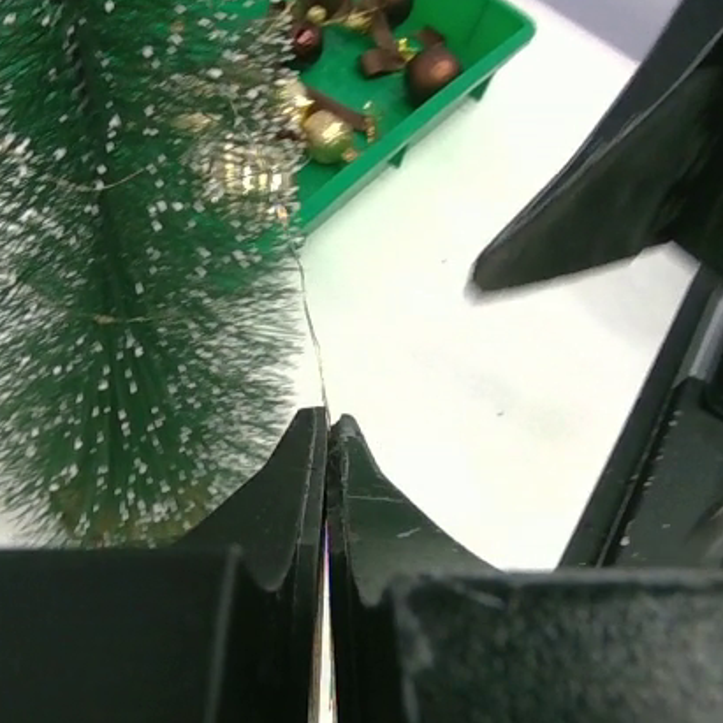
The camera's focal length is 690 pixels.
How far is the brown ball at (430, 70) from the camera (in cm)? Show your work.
Real size: about 4.4 cm
Endpoints: (406, 90), (451, 53)
Size in the image = sqrt((451 - 406)^2 + (90 - 53)^2) = 58 px
Depth = focal length * real size / size in the image = 690 * 4.4 / 58 = 52.3 cm
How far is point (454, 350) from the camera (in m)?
0.46
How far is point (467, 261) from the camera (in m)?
0.50
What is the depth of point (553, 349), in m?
0.48
